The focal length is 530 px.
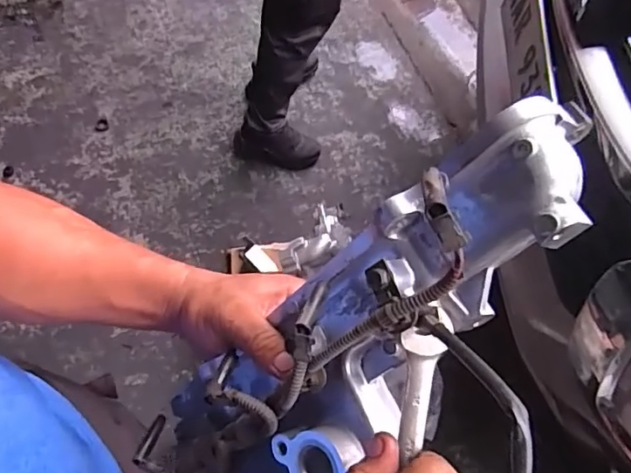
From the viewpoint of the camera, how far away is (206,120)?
1.691m

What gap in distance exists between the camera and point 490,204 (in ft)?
0.906

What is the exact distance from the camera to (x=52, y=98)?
163.6 centimetres

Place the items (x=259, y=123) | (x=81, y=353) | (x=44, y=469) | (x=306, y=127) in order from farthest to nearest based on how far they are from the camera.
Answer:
(x=306, y=127) > (x=259, y=123) > (x=81, y=353) > (x=44, y=469)

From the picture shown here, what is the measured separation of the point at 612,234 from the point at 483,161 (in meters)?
0.703

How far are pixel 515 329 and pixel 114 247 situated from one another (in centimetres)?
94.7

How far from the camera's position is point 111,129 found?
5.300 feet

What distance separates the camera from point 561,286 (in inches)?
37.28

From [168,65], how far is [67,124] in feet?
1.325

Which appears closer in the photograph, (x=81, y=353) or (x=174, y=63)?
(x=81, y=353)

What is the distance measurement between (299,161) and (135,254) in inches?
49.31

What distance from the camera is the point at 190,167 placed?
1604 millimetres

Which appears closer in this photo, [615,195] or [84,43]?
[615,195]

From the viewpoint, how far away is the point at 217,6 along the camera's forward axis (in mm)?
1890

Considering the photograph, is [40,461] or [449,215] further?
[40,461]

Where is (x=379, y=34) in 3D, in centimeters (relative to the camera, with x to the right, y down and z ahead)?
(21.1, -71.8, 194.3)

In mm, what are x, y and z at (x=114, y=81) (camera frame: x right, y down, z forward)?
(-682, -520, 1718)

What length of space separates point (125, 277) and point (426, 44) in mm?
1797

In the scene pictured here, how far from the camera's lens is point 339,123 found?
68.96 inches

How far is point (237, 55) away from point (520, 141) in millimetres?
1667

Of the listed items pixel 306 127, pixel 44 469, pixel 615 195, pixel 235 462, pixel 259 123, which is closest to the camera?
pixel 44 469

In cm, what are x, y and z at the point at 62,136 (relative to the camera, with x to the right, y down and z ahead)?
(-81.2, -31.8, 160.3)

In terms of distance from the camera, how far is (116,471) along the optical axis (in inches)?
18.68
